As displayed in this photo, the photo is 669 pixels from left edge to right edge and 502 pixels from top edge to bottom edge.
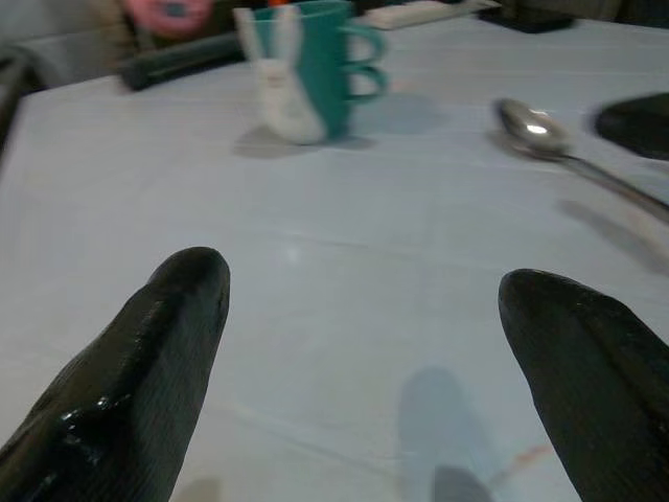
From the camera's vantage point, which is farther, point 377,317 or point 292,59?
point 292,59

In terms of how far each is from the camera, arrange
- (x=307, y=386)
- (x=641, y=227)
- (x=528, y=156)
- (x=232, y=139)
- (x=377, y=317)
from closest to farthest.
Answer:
1. (x=307, y=386)
2. (x=377, y=317)
3. (x=641, y=227)
4. (x=528, y=156)
5. (x=232, y=139)

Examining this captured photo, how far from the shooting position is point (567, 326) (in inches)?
2.95

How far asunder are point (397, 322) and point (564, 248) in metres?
0.102

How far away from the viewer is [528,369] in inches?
3.47

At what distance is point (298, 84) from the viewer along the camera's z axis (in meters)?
0.301

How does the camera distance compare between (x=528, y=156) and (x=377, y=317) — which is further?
(x=528, y=156)

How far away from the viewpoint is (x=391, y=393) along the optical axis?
0.533 feet

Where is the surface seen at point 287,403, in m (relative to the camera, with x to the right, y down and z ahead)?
(-0.020, 0.058, 0.162)

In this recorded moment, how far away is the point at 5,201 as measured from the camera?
0.336 m

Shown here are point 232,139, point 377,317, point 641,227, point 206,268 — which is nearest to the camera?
point 206,268

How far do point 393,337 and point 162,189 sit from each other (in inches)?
8.62

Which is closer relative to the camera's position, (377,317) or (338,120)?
(377,317)

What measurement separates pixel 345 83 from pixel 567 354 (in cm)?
28.2

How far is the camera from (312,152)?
33.4 cm

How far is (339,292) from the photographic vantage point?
0.208m

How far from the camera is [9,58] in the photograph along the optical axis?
77.5 centimetres

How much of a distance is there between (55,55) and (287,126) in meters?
0.857

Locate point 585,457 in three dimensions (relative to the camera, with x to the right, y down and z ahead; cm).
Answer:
(4.1, 3.4, 7.0)

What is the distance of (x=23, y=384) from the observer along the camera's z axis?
0.184m

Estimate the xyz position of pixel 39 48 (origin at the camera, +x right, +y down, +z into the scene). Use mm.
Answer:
(-625, -422, 876)

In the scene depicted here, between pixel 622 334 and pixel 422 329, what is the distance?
0.397 ft

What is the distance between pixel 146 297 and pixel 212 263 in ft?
0.066
